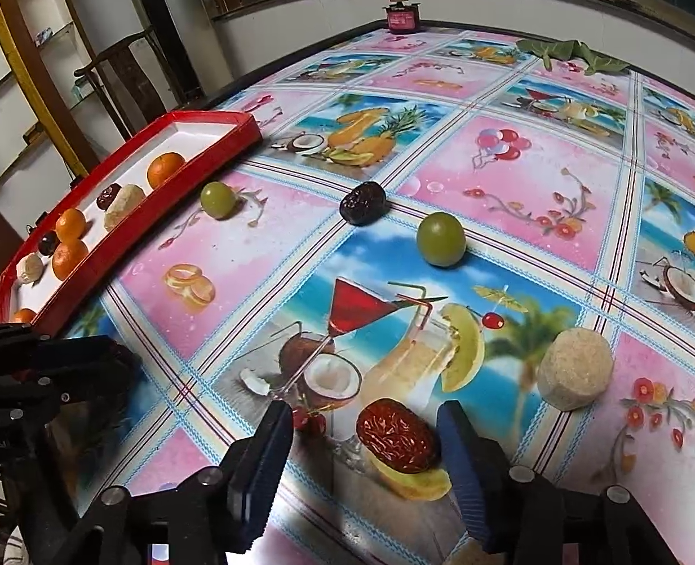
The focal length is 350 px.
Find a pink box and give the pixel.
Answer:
(401, 17)

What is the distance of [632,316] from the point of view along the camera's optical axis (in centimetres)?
12.5

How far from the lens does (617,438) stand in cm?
9.6

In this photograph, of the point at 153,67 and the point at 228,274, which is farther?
the point at 153,67

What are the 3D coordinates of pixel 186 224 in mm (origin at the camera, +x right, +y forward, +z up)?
(-120, 239, 45)

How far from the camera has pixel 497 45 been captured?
1.345ft

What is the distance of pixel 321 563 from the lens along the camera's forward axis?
9.3cm

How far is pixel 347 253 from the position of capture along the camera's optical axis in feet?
0.599

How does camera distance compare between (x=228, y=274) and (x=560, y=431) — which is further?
(x=228, y=274)

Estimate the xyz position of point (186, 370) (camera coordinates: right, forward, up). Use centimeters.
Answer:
(-8.1, 15.7, -4.2)

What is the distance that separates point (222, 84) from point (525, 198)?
210.9cm

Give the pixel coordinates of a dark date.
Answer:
(363, 204)

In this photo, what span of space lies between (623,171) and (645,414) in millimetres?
185

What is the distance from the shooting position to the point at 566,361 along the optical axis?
0.097m

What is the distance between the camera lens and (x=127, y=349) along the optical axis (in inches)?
6.64

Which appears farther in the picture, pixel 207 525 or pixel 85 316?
pixel 85 316

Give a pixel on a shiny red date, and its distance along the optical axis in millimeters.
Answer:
[397, 435], 107 millimeters

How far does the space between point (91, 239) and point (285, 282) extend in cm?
23.7

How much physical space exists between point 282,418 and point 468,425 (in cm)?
5.9

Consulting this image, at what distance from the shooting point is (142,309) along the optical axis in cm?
19.3
